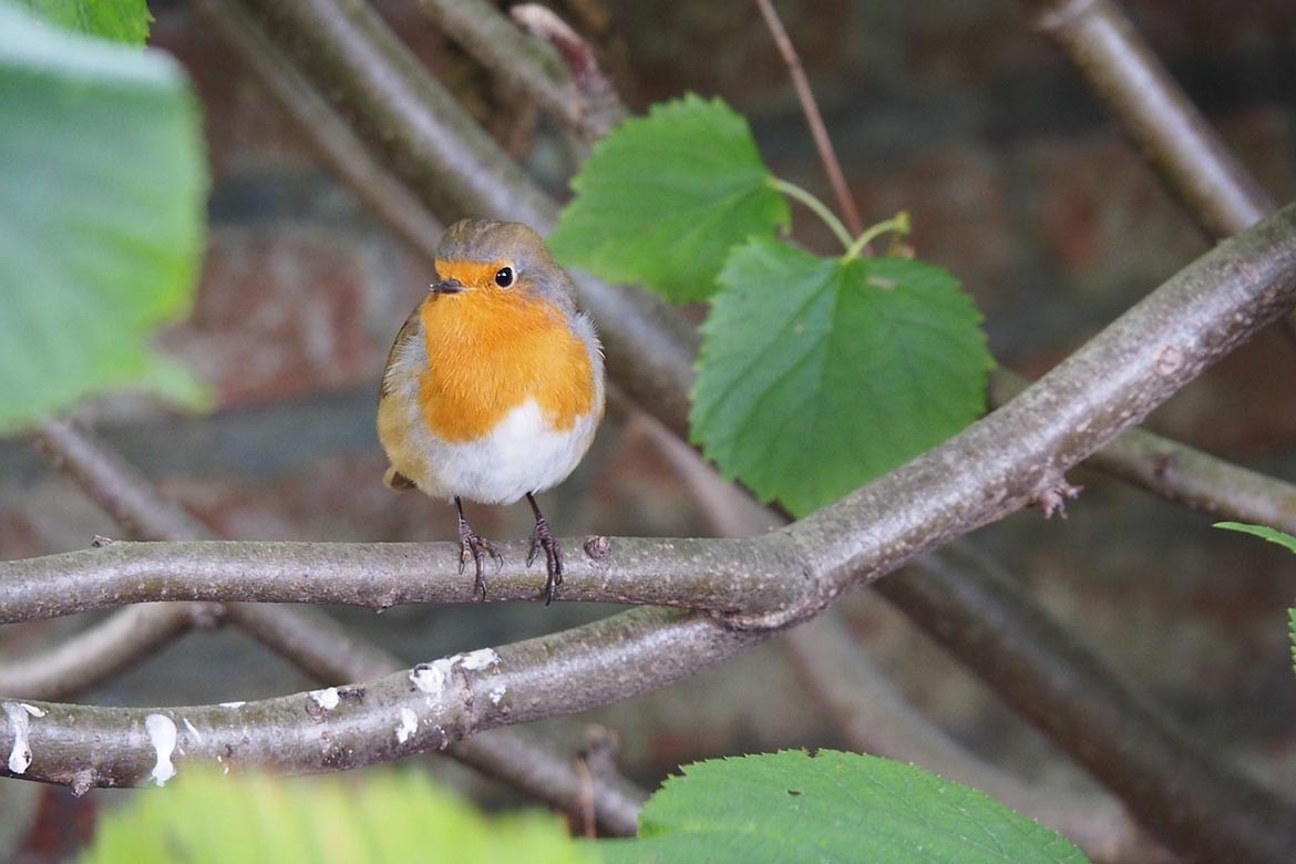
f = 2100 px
The point at (921,72) is how far from the robin located at (493,382)? No need to be exact.

277 millimetres.

The point at (1289,253) is how far from the point at (537,33)? No need to be exact.

237 millimetres.

Note to self: check how much farther the robin located at (493,382) is from the camera than the point at (311,568). No need to be exact.

152 millimetres.

From this vantage point, how far off is the point at (921,72)? No need to be exact.

796 millimetres.

Which is the far one, the point at (1289,253) or the point at (537,33)?

The point at (537,33).

